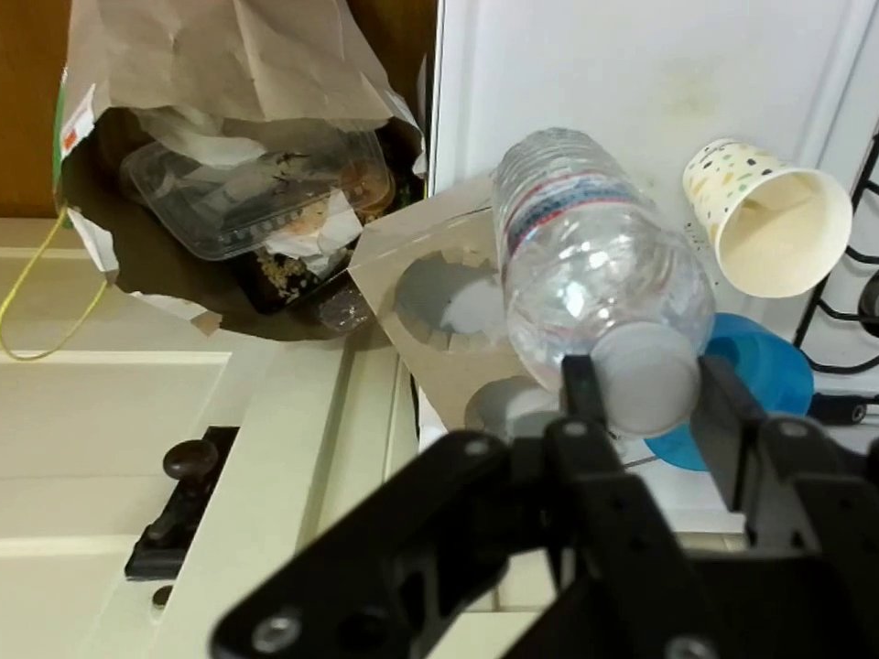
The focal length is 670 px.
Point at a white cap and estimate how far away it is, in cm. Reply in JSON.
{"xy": [643, 355], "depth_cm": 16.3}
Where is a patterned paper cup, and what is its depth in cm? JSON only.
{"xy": [773, 207], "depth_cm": 48.9}
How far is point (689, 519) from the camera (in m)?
0.643
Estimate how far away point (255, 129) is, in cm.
60.7
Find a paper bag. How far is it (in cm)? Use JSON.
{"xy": [264, 62], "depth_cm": 57.8}
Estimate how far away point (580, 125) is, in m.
0.480
